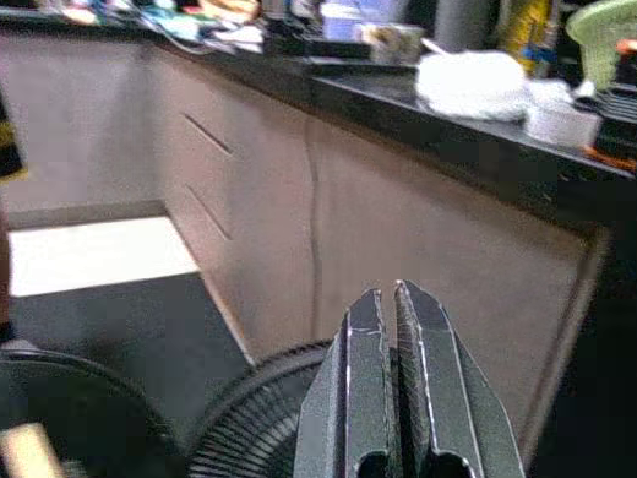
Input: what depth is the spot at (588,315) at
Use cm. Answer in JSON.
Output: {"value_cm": 34.8}
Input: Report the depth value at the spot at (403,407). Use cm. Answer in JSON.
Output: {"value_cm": 7.7}
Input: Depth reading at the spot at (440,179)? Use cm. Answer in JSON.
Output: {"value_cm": 55.3}
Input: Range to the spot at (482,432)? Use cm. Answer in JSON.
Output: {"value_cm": 6.8}
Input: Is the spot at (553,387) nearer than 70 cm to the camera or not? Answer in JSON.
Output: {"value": true}
